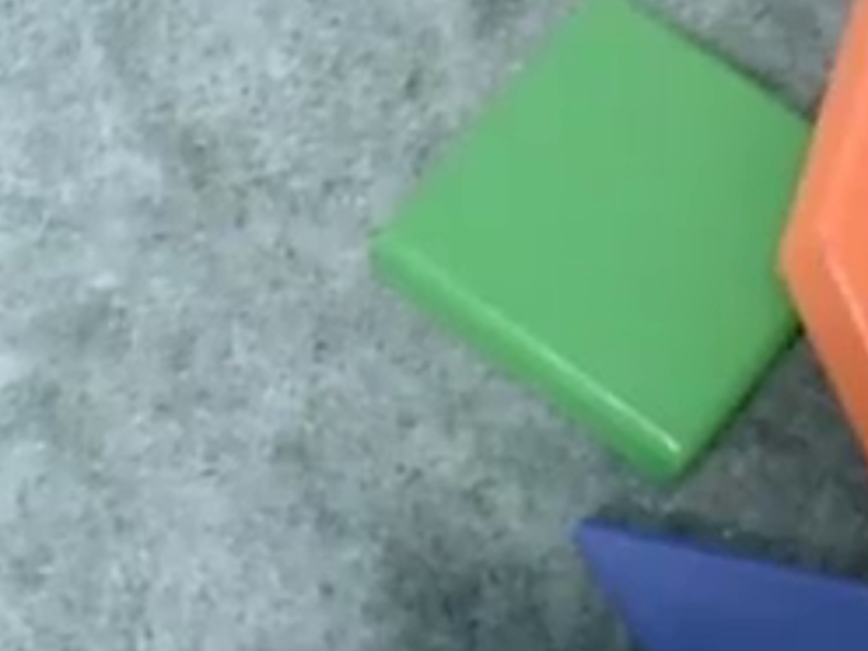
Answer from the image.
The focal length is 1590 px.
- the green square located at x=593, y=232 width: 3.2 centimetres
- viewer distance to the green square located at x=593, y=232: 13.3 centimetres
